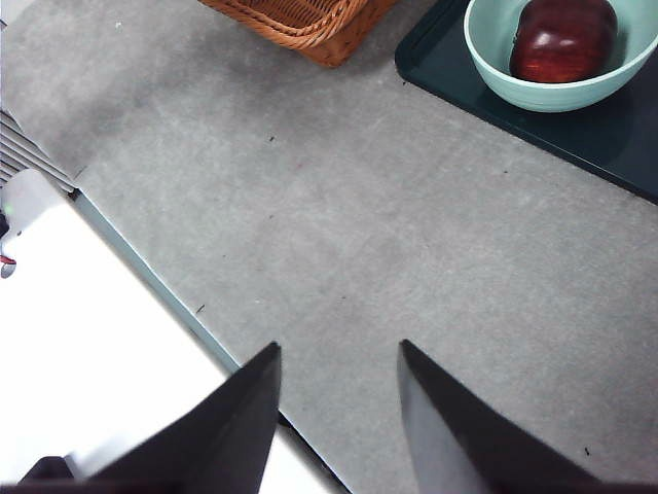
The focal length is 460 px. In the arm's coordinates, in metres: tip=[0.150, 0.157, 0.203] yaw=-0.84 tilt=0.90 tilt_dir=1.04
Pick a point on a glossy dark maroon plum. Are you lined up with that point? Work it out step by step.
Glossy dark maroon plum: at (562, 39)
Spot straight below the gripper: (443, 427)
Error right in the image ≈ 0.103 m
Error up in the image ≈ 0.220 m
Image right, in the arm's axes = (cos(yaw), sin(yaw)) = (cos(-0.84), sin(-0.84)) = (0.667, -0.745)
Image up, in the arm's axes = (-sin(yaw), cos(yaw)) = (0.745, 0.667)
Move = error right × image right + error up × image up = 0.103 × (0.667, -0.745) + 0.220 × (0.745, 0.667) = (0.233, 0.070) m
New position = tip + move = (0.150, 0.157) + (0.233, 0.070) = (0.383, 0.227) m
Length of the move = √(0.233² + 0.070²) = 0.243 m
Lined up (within 0.02 m)? 0.243 ≥ 0.02, so no
